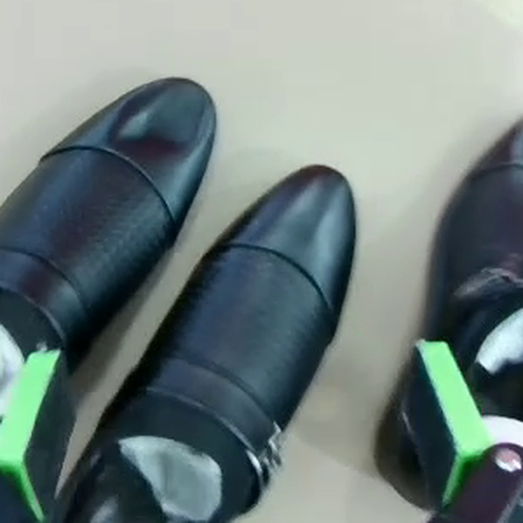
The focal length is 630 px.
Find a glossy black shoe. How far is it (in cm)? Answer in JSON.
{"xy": [182, 455], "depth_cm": 26.3}
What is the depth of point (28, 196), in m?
0.301
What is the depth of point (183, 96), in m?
0.343
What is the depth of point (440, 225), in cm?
37.7
